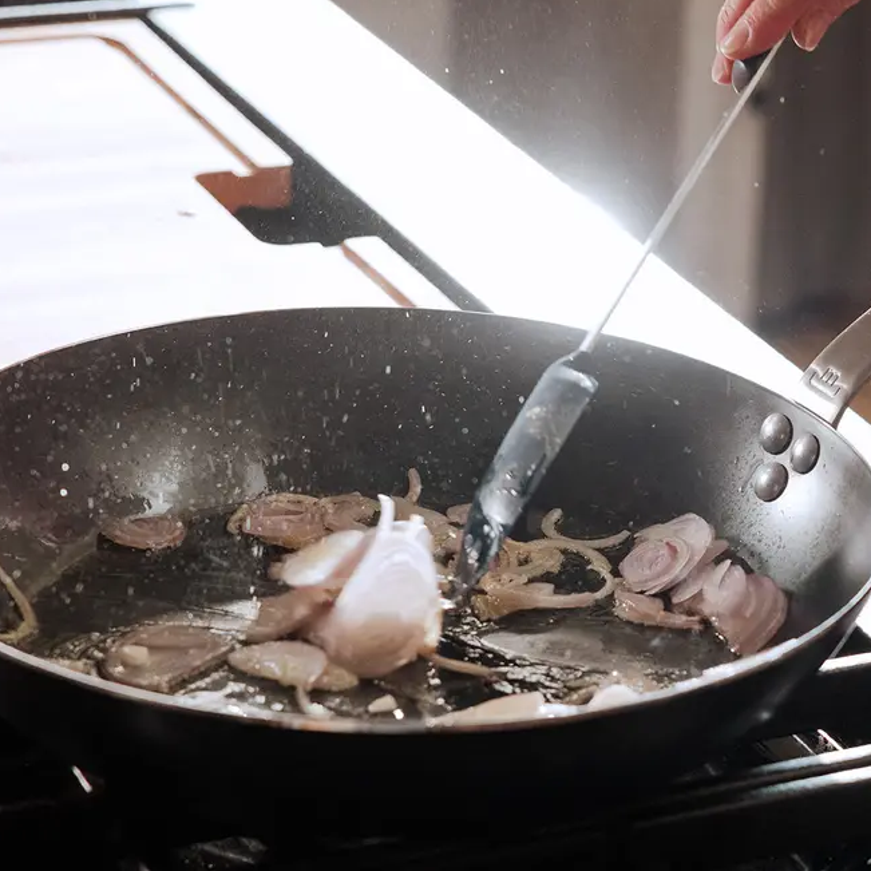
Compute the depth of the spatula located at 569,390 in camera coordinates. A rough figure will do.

Roughly 88 cm.

